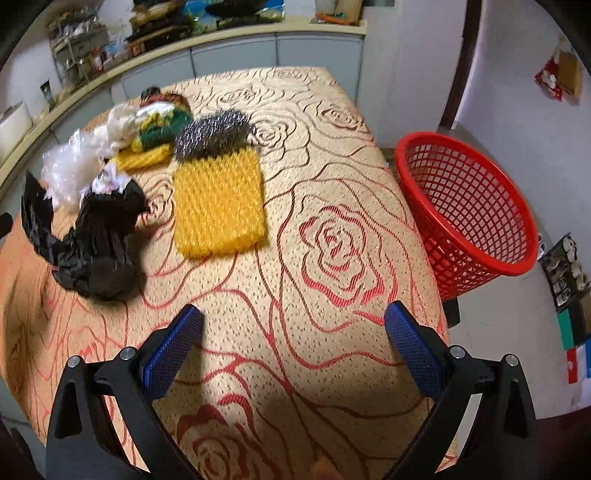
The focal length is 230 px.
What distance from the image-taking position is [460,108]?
4.788 feet

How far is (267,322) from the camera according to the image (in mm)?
111

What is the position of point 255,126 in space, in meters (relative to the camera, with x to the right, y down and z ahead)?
(-0.042, -0.127, 0.222)

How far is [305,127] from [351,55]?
91.7 centimetres

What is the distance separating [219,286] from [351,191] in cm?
11.2

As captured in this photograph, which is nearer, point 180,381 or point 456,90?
point 180,381

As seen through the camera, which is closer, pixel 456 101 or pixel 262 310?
pixel 262 310

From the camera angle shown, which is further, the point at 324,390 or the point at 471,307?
the point at 471,307

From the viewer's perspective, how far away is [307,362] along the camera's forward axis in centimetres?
9.9

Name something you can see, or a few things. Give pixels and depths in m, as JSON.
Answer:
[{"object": "red basket", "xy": [469, 207], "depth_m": 0.271}, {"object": "rose-patterned table", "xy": [332, 177], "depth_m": 0.171}]

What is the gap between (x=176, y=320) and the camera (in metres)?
0.09

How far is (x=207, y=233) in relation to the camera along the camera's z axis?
0.12 m

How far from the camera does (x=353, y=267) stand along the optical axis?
0.13 metres

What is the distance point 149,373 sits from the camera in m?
0.06

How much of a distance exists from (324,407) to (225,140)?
18.4 centimetres

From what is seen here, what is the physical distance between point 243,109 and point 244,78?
0.582 feet

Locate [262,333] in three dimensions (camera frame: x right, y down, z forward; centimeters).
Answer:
(-1.6, 4.6, 10.8)

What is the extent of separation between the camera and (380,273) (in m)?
0.12
